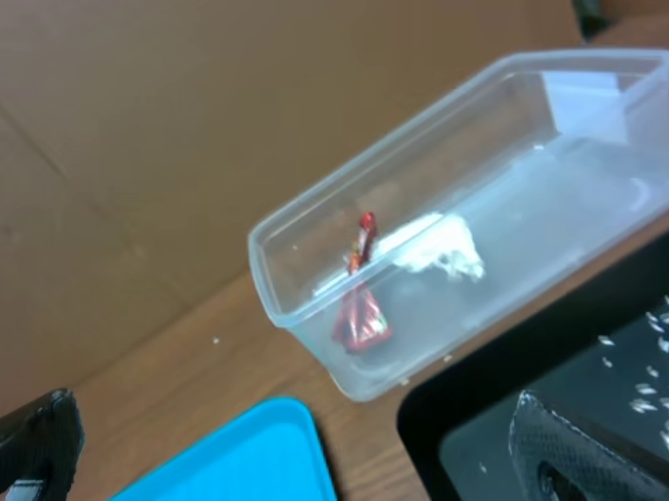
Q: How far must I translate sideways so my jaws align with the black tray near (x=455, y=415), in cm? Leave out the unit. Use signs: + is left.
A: -10.1
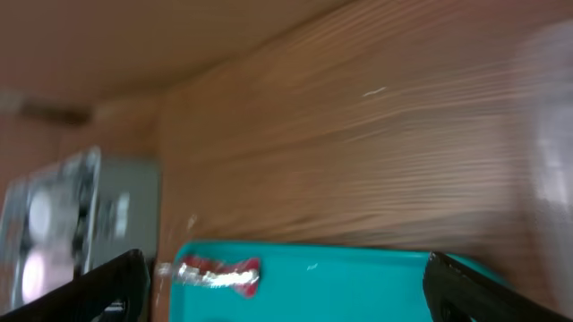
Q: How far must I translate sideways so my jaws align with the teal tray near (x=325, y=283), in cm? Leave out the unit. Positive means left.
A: -4.4
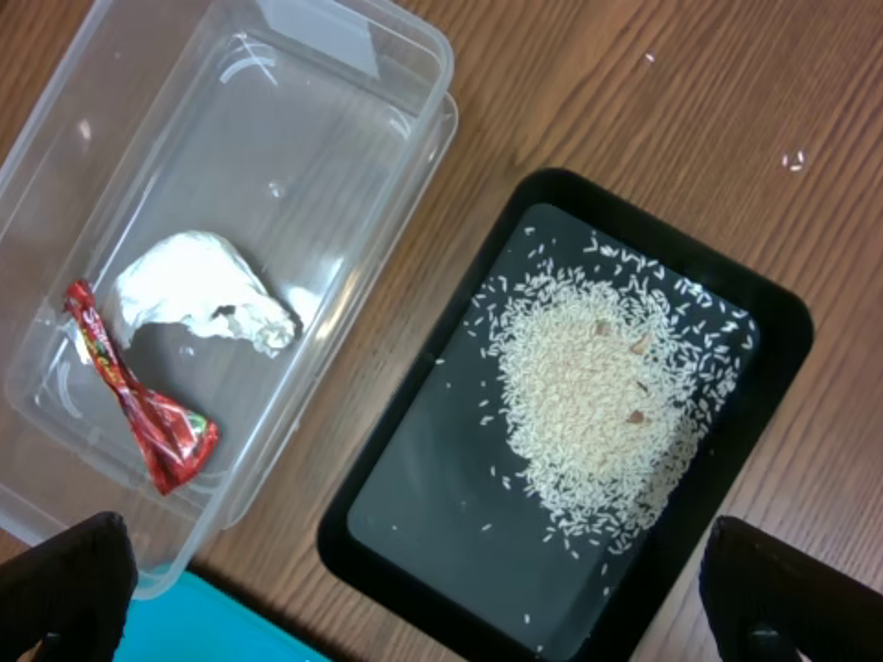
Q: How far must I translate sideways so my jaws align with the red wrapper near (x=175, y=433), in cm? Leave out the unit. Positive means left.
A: 15.1
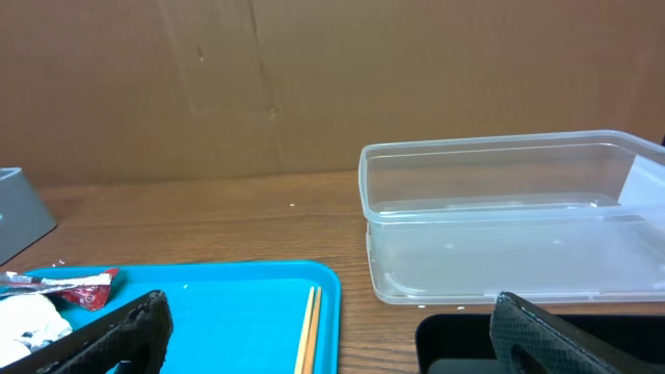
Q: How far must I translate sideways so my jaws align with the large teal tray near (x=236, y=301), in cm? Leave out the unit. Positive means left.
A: 10.0
